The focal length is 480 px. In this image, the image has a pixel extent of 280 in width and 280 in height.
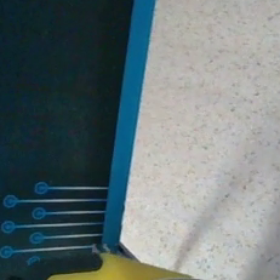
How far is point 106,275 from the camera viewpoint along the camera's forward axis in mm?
147

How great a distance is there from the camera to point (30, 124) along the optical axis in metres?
0.642

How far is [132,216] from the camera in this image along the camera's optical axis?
2.003 feet

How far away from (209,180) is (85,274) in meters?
0.322

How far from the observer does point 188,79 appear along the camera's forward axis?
19.94 inches

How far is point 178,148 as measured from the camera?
20.36 inches

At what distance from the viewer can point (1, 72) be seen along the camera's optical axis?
2.012 feet

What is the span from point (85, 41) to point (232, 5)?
257mm

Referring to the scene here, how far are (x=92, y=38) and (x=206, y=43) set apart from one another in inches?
8.51

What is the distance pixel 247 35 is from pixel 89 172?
1.143 feet

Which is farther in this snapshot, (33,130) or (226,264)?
(33,130)

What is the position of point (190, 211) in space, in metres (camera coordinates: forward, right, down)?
(0.490, 0.053, 0.075)

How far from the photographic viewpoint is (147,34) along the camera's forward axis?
626 millimetres

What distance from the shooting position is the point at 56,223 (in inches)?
27.02

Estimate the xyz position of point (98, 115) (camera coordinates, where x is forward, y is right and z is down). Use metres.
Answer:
(0.680, -0.055, -0.033)

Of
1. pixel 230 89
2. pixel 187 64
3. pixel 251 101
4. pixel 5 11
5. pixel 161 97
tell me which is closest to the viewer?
pixel 251 101

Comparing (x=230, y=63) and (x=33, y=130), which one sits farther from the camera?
(x=33, y=130)

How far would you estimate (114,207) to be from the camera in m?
0.710

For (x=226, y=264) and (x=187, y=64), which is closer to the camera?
(x=226, y=264)

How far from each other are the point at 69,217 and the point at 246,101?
368 mm

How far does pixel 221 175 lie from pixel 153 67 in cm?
18.9

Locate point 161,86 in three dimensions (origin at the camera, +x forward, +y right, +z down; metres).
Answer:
(0.558, 0.027, -0.062)

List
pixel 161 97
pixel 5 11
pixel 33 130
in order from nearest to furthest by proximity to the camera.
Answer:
pixel 161 97 → pixel 5 11 → pixel 33 130
